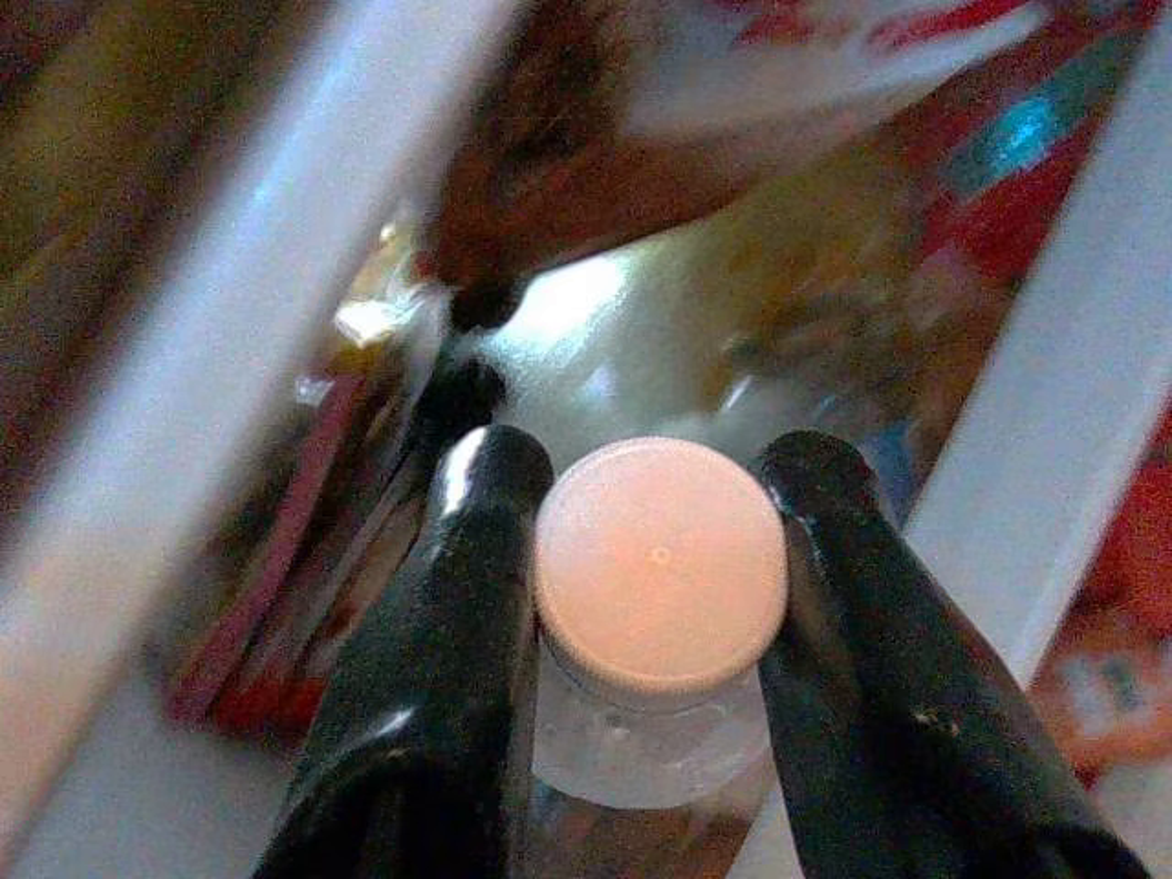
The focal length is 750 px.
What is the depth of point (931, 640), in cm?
6.2
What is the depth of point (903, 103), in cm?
24.1
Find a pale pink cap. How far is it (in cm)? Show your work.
Pixel: (661, 541)
Edges: (661, 438), (661, 704)
Apparent size = 704 − 438 = 266 px
Real size ≈ 2.9 cm
Distance = focal length × real size / apparent size = 750 × 2.9 / 266 = 8.2 cm
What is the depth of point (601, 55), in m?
0.232
